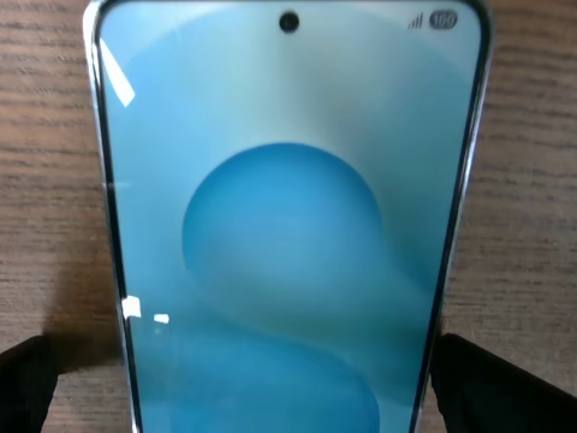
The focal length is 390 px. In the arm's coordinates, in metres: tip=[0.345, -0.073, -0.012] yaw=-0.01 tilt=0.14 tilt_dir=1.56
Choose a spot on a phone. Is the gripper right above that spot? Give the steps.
Phone: pixel (287, 108)
Going straight down, the gripper lands at: (243, 355)
Gap right in the image ≈ 0.008 m
Gap up in the image ≈ 0.059 m
Image right, in the arm's axes = (cos(yaw), sin(yaw)) = (cos(-0.01), sin(-0.01)) = (1.000, -0.010)
Image up, in the arm's axes = (-sin(yaw), cos(yaw)) = (0.010, 1.000)
Move = gap right × image right + gap up × image up = 0.008 × (1.000, -0.010) + 0.059 × (0.010, 1.000) = (0.009, 0.059) m
New position = tip + move = (0.345, -0.073) + (0.009, 0.059) = (0.354, -0.014) m
Distance to move = √(0.009² + 0.059²) = 0.060 m
Lined up (within 0.02 m)? 0.060 ≥ 0.02, so no
